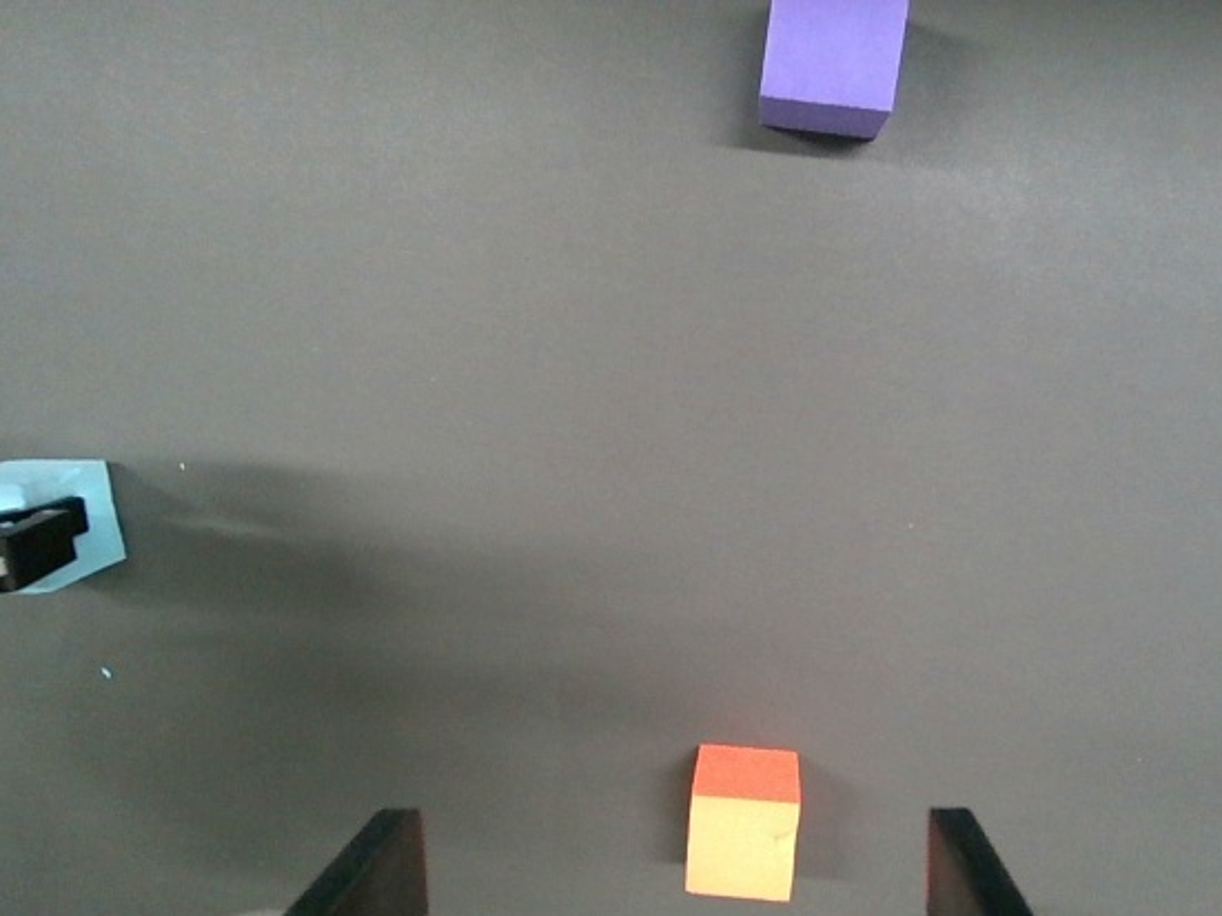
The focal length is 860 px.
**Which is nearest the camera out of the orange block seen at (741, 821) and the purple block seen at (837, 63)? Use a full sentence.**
Depth-wise, of the orange block seen at (741, 821) and the purple block seen at (837, 63), the nearer is the purple block.

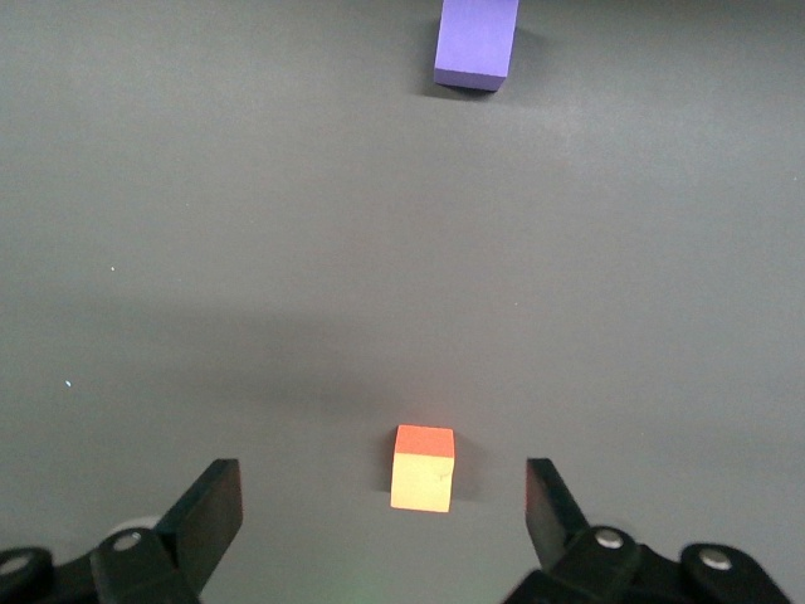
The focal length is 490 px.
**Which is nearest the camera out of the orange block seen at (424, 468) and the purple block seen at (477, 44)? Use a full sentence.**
Depth-wise, of the orange block seen at (424, 468) and the purple block seen at (477, 44), the nearer is the purple block.

